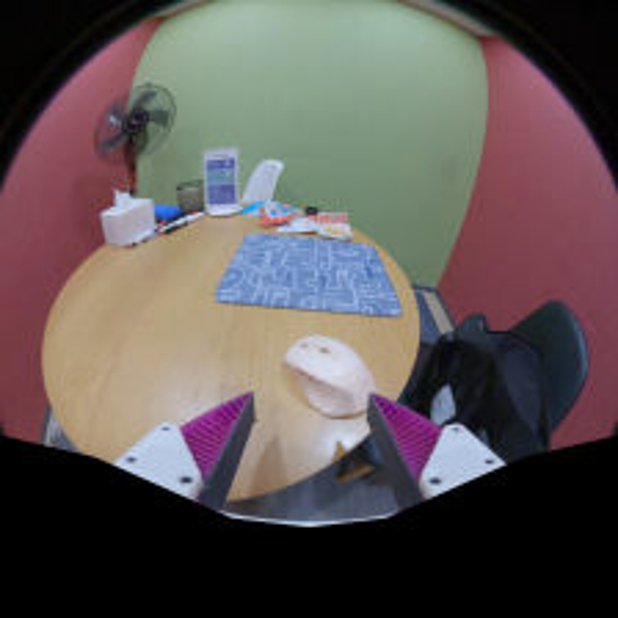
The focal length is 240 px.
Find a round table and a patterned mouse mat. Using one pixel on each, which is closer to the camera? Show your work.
Round table: pixel (125, 346), depth ≈ 26.2 cm
Patterned mouse mat: pixel (307, 271), depth ≈ 43.6 cm
Compare the depths: 26.2 < 43.6
Closer: round table
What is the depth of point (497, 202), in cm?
97.4
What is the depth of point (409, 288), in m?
0.444
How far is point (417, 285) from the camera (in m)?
1.761
